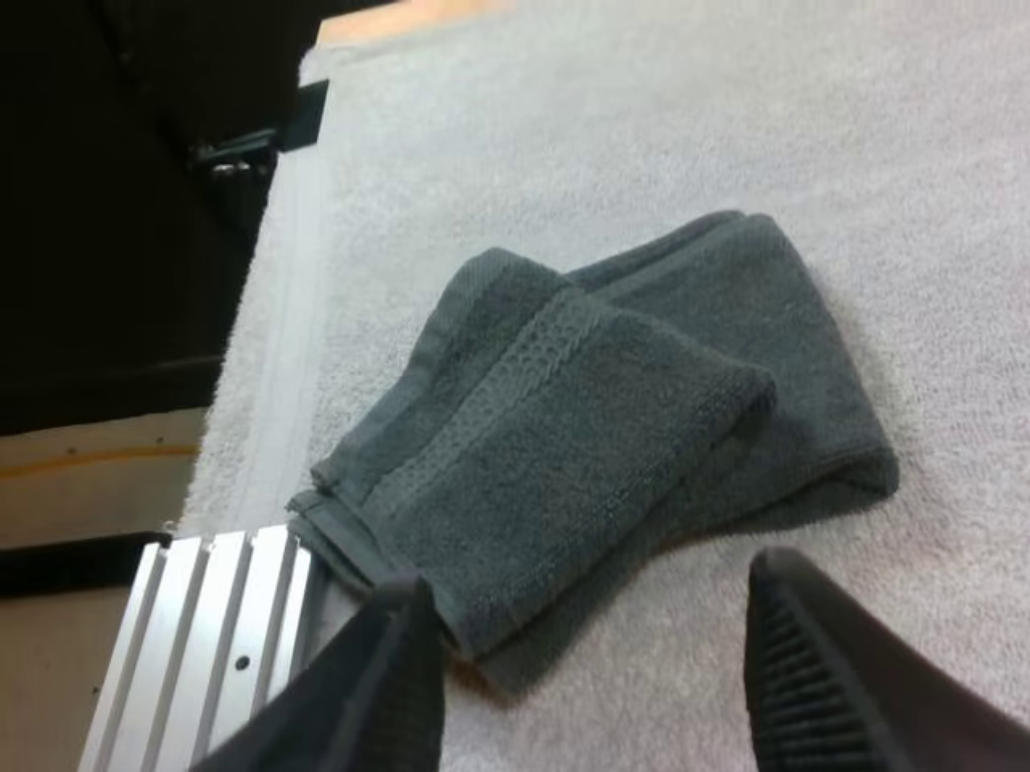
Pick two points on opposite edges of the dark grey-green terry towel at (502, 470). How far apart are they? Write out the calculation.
Real size: about 21.9 cm
Opposite edges: (328, 564), (821, 301)
Size in the image = sqrt((821 - 328)^2 + (564 - 301)^2) = 559 px
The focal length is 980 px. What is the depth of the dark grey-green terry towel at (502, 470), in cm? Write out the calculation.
Depth = focal length * real size / size in the image = 980 * 21.9 / 559 = 38.4 cm
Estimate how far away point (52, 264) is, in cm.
139.4
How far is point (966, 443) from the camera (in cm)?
36.0
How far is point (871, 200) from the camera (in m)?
0.455
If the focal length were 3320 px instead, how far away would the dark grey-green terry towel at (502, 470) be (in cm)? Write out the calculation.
Depth = focal length * real size / size in the image = 3320 * 21.9 / 559 = 130.1 cm
